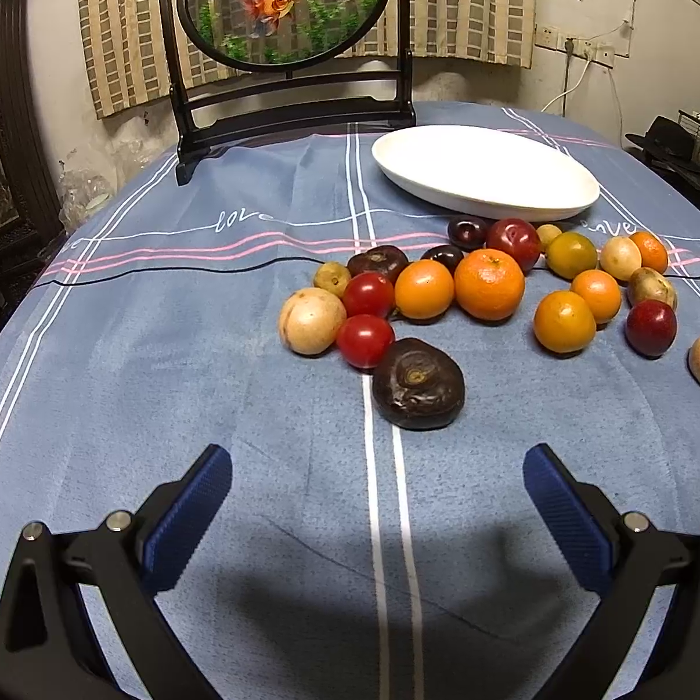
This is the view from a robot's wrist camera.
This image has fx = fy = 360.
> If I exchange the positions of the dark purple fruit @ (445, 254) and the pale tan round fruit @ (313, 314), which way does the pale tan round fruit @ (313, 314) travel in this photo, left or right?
right
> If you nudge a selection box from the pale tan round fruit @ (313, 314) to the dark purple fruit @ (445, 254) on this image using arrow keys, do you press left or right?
right
